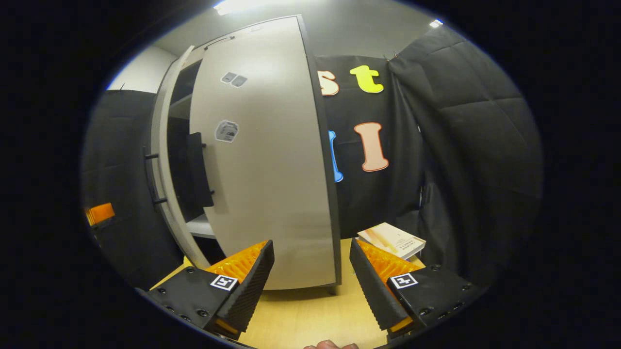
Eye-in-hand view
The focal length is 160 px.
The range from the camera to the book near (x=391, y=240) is 51.5 cm.
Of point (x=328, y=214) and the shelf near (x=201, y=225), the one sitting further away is the shelf near (x=201, y=225).
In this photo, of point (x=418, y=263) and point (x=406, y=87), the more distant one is point (x=406, y=87).
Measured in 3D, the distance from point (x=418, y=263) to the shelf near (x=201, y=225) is 85.4 cm.
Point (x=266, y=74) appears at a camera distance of 20.7 cm.
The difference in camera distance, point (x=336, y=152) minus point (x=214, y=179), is 51.3 cm.
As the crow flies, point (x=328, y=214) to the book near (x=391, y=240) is 43.7 cm.
